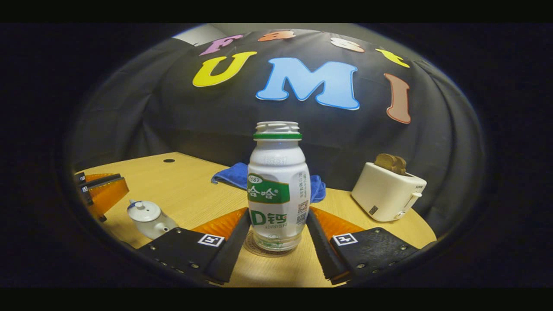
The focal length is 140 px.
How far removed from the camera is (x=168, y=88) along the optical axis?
52.3 cm

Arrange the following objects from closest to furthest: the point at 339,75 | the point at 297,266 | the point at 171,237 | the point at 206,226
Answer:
the point at 171,237
the point at 206,226
the point at 297,266
the point at 339,75

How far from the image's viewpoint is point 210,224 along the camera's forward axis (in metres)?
0.10

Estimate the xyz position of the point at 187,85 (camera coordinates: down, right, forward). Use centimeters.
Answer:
(-51.2, -46.3, 53.7)

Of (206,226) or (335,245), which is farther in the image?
(206,226)

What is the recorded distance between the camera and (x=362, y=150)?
42.0 centimetres

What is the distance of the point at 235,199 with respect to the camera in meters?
0.32

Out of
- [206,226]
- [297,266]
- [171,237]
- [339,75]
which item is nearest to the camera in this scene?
[171,237]

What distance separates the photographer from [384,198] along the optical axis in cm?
23.7

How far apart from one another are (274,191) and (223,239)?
0.182 feet

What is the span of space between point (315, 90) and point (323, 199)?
414mm

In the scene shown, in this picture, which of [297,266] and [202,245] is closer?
[202,245]

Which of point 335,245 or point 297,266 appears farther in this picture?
point 297,266

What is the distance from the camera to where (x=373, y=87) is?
0.34 m

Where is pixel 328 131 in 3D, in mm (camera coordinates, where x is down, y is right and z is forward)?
(-145, 188, 444)

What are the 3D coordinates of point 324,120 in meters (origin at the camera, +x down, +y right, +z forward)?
(-0.189, 0.174, 0.438)

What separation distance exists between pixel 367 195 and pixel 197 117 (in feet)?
2.51

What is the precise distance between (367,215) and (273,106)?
50.0 centimetres

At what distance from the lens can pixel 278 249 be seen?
5.19 inches

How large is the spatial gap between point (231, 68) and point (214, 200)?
62.0 cm

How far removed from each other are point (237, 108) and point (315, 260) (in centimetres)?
59.4

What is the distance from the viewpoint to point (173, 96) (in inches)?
21.83

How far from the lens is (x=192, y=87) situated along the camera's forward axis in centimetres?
53.6
